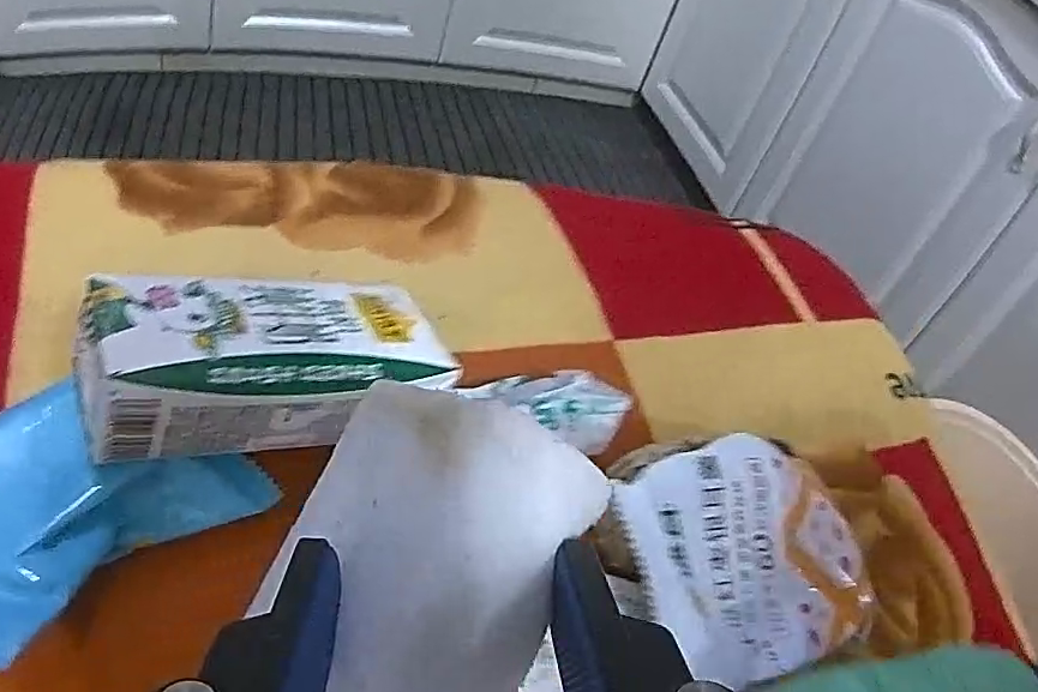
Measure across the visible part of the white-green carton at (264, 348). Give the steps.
Physical size ≈ 5.4 cm
Edge pixels: (260, 281), (271, 450)
Size in the image = √((271 - 260)² + (450 - 281)²) = 169 px
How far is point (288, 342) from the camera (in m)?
0.22
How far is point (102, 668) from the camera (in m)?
0.20
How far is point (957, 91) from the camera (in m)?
0.73
